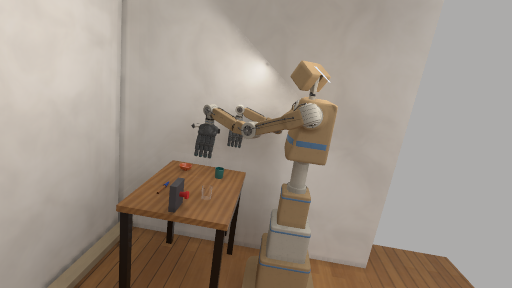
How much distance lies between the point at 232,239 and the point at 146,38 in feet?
6.03

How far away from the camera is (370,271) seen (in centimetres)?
251.1

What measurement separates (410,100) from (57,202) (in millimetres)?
2659

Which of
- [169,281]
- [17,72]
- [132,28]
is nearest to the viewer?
[17,72]

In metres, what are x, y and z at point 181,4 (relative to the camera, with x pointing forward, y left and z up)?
(2.114, 0.578, 1.082)

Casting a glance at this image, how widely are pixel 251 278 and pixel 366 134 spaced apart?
1430mm

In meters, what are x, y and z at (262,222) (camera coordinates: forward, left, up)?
(2.516, -0.060, -0.725)

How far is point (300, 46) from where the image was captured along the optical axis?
6.943 ft

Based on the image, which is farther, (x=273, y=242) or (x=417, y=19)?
(x=417, y=19)

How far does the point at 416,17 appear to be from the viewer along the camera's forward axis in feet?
6.56

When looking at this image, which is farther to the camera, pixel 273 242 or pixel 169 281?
pixel 169 281

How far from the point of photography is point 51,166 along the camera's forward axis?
5.607 ft

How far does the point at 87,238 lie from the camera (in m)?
2.20

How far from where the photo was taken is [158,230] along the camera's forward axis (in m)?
2.63

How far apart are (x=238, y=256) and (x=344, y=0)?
7.429ft

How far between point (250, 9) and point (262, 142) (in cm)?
104.9

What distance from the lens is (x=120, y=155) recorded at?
2471 millimetres

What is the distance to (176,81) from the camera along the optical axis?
2264mm

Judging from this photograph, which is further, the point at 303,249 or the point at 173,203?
the point at 303,249

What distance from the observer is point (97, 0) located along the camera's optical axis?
187.6cm

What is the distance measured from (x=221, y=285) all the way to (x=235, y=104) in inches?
56.30

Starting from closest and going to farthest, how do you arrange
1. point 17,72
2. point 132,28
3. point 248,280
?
point 17,72, point 248,280, point 132,28

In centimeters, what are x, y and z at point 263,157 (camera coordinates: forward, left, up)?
(236.2, -6.5, -11.7)
